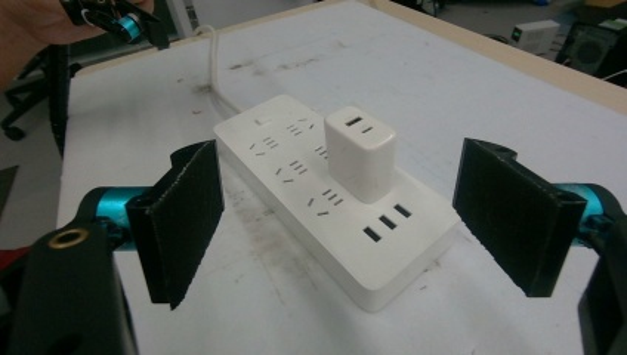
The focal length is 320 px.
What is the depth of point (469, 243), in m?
0.223
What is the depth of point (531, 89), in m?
0.349
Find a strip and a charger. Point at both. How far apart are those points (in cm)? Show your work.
Strip: at (385, 244), depth ~ 19.5 cm
Charger: at (360, 161), depth ~ 20.0 cm
Gap in the image plane ~ 5.3 cm
Depth gap = 20.0 - 19.5 = 0.5 cm
Distance = sqrt(gap in the image plane**2 + depth gap**2) = sqrt(5.3**2 + 0.5**2) = 5.3 cm
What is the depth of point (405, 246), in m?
0.193
